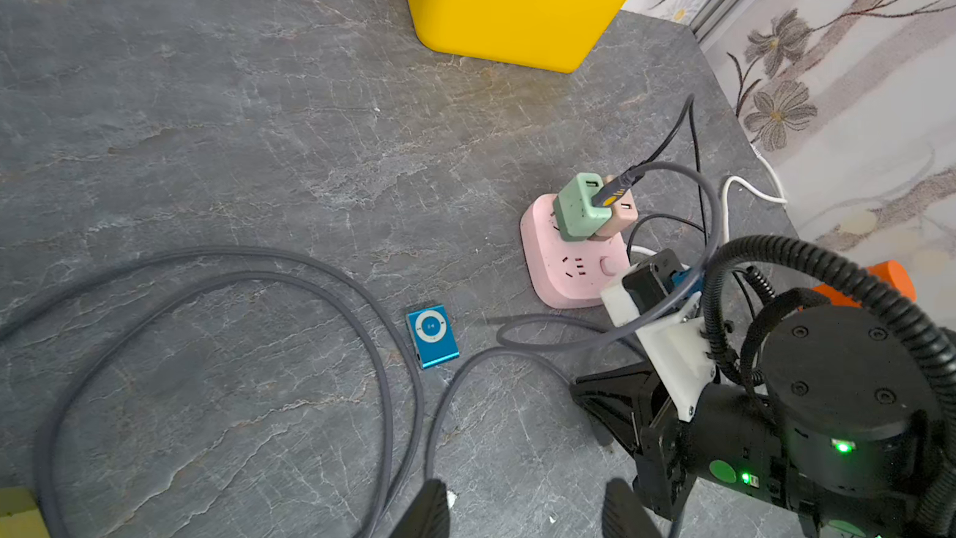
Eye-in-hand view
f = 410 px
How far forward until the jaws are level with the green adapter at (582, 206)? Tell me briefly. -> I'd say 0.259 meters.
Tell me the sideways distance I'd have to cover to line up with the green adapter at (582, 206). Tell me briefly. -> 0.051 meters to the right, approximately.
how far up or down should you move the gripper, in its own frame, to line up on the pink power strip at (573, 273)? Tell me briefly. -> Move the gripper 0.079 meters down.
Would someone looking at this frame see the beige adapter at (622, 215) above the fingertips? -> Yes.
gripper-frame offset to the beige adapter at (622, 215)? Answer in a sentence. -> Shift 0.087 meters to the right, 0.033 meters down and 0.268 meters forward.
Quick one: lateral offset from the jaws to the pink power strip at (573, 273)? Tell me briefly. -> Approximately 0.047 meters to the right.
